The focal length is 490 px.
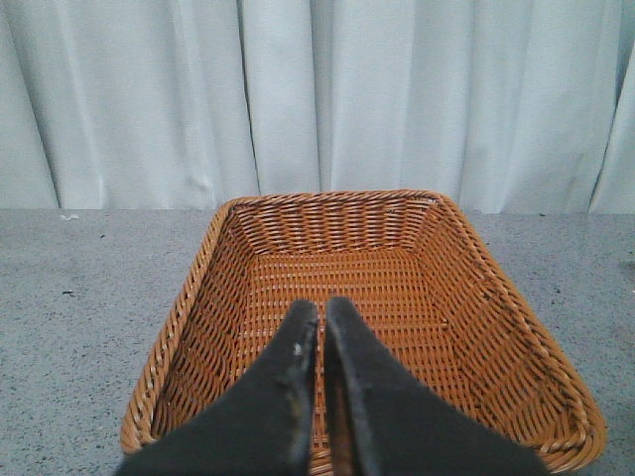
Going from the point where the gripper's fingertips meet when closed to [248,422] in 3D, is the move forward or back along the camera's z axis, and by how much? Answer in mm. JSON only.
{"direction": "back", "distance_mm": 55}

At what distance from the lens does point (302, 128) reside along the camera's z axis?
59.9 cm

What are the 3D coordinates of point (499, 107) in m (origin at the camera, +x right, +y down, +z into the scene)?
(0.222, -0.136, 0.603)

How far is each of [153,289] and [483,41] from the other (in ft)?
1.52

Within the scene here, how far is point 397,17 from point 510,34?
0.13m

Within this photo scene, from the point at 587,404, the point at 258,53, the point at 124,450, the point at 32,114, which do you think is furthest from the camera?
the point at 32,114

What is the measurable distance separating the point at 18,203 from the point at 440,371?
603mm

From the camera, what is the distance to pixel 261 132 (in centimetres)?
60.5

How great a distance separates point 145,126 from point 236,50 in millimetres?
155

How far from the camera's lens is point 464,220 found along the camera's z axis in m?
0.45

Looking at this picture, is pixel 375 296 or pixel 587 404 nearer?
pixel 587 404

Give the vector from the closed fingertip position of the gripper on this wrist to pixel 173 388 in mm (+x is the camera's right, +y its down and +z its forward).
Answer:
(-84, 66, 172)

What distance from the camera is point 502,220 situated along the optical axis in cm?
61.9

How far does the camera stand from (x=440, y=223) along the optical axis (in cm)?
48.3

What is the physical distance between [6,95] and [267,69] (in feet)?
1.06

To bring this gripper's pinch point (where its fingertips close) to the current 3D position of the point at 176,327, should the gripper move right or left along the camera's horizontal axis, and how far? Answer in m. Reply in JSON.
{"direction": "left", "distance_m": 0.092}

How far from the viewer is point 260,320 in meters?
0.41

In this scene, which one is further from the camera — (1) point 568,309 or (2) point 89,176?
(2) point 89,176

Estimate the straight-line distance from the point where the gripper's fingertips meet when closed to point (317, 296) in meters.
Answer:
0.33

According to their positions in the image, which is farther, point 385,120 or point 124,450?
point 385,120

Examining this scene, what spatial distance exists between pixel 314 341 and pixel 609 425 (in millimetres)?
322

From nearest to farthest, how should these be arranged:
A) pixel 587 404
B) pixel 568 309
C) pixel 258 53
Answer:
pixel 587 404 → pixel 568 309 → pixel 258 53

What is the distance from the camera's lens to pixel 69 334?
1.386 feet

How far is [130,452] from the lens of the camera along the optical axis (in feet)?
0.76

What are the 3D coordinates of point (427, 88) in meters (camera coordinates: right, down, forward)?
(0.129, -0.153, 0.581)

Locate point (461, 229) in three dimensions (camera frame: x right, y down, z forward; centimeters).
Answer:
(12.8, 1.0, 43.7)

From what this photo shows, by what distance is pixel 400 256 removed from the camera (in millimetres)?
506
